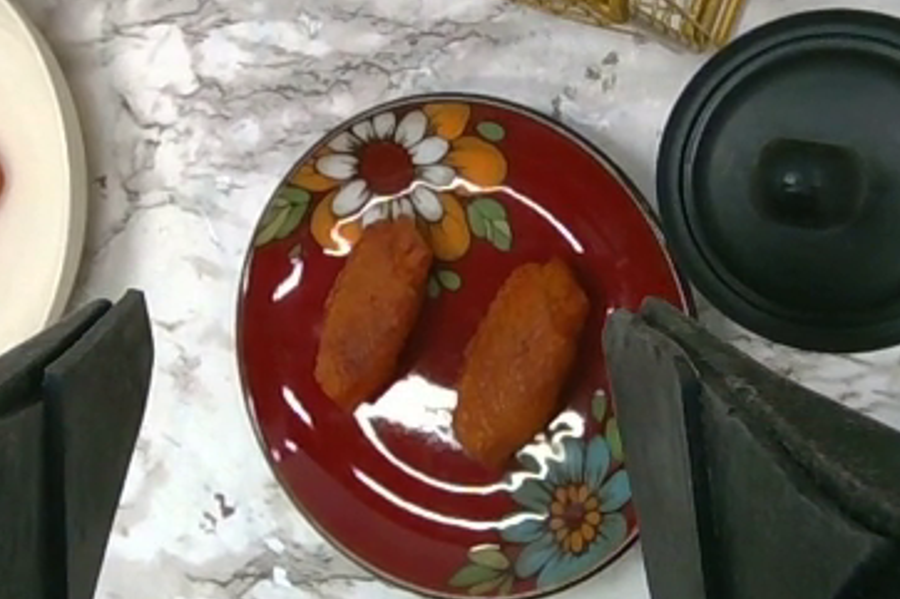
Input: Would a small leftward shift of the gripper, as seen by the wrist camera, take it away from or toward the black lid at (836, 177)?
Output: away from
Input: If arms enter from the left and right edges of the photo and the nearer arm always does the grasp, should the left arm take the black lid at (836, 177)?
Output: no
